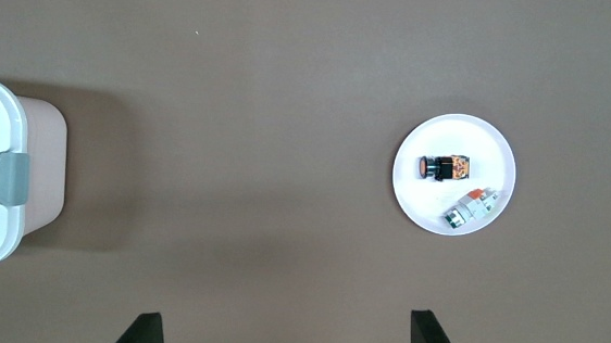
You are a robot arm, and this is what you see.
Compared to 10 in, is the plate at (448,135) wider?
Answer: Nope.
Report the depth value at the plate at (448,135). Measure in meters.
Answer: Approximately 0.641 m.
